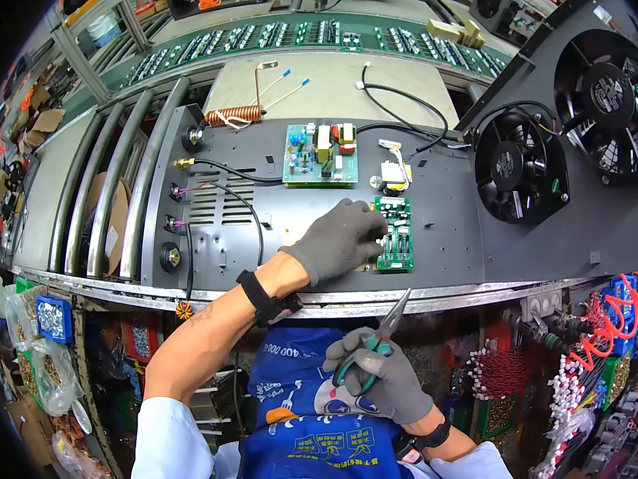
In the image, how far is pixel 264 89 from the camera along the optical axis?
1.604 feet

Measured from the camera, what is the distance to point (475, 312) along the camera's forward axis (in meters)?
0.84

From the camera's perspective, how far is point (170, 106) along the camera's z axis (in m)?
0.50

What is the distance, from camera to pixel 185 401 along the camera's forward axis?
22.6cm

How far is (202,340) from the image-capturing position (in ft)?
0.78

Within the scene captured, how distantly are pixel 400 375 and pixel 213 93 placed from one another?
68.1cm

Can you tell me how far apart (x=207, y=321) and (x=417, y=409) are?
0.28m

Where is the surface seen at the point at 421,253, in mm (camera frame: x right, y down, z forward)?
(169, 22, 379)

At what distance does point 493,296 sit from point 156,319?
38.10 inches

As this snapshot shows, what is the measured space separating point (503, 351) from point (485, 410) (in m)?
0.27

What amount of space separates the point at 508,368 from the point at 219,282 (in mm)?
853

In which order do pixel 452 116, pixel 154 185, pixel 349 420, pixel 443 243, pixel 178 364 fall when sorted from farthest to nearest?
pixel 452 116, pixel 443 243, pixel 154 185, pixel 349 420, pixel 178 364

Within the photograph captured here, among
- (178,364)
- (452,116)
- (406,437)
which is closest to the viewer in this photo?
(178,364)

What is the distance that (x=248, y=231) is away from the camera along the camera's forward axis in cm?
38.9

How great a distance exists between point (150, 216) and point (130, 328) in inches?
25.95

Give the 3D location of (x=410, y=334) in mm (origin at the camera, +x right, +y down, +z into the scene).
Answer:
(433, 459, 1054)

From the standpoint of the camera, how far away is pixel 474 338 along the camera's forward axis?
0.84 meters

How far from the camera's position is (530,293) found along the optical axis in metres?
0.36

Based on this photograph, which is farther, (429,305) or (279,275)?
(429,305)

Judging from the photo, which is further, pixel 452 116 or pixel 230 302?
pixel 452 116

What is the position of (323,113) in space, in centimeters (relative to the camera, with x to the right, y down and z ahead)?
(0.5, -25.7, 45.4)

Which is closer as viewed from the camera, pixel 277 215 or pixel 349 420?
pixel 349 420

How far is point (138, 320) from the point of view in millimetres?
688
